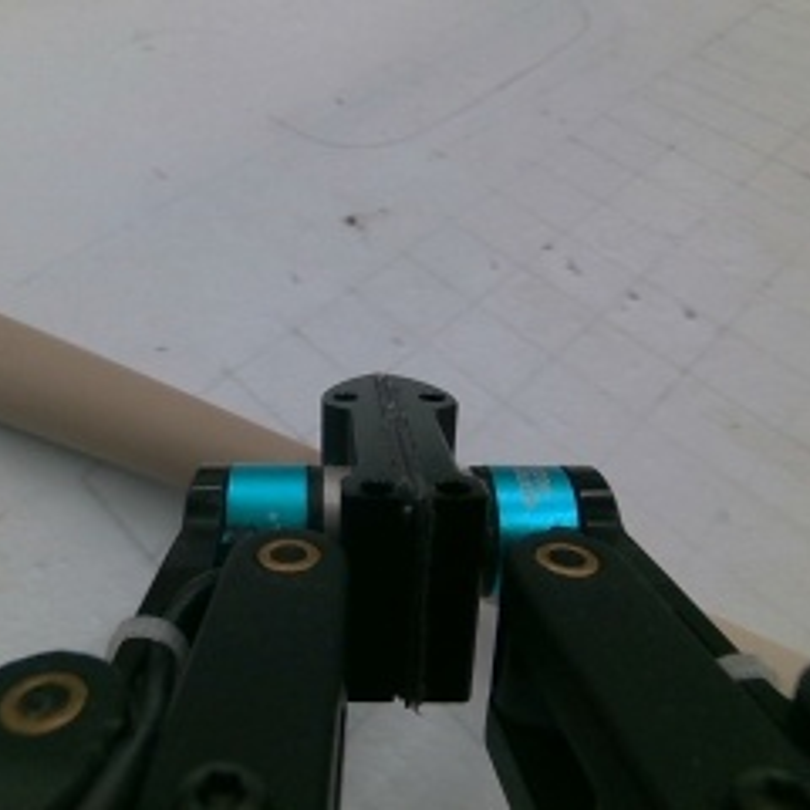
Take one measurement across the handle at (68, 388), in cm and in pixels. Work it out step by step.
Real span ≈ 1.9 cm
Opposite edges: (48, 440), (83, 352)
Span in the image = √((83 - 48)² + (440 - 352)²) = 95 px
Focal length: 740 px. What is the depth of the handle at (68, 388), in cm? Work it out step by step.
Depth = focal length · real span / span in the image = 740 · 1.9 / 95 = 14.8 cm
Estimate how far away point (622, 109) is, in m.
0.235
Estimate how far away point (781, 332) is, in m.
0.178
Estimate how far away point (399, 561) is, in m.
0.073
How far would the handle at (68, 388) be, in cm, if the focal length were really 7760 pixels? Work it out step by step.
Depth = focal length · real span / span in the image = 7760 · 1.9 / 95 = 155.2 cm
